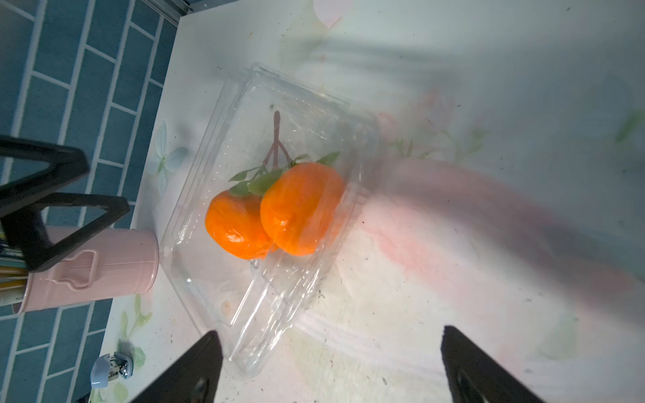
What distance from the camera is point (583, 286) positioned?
0.388 feet

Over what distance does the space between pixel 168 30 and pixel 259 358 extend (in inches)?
20.87

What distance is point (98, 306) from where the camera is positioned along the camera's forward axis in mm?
446

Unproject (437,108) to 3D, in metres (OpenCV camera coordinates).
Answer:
(0.081, -0.068, 0.165)

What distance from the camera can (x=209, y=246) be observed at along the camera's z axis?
280 millimetres

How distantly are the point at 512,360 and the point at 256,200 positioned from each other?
0.193 metres

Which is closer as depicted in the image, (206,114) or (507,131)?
(507,131)

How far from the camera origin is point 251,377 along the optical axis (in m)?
0.224

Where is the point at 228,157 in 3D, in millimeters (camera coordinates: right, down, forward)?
(-120, -59, 281)

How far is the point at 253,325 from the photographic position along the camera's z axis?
0.750ft

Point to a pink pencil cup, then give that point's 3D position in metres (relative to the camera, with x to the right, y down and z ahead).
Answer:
[94,269], at (-0.284, 0.069, 0.278)

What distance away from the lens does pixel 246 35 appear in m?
0.293

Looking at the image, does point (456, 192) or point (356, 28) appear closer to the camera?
point (456, 192)

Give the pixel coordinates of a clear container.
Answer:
(244, 306)

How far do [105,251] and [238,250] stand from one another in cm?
24.1

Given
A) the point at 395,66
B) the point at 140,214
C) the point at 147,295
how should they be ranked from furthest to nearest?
the point at 140,214 > the point at 147,295 > the point at 395,66

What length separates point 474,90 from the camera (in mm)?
154

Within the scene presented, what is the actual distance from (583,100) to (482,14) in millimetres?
84

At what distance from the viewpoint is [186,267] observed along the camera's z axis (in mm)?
300
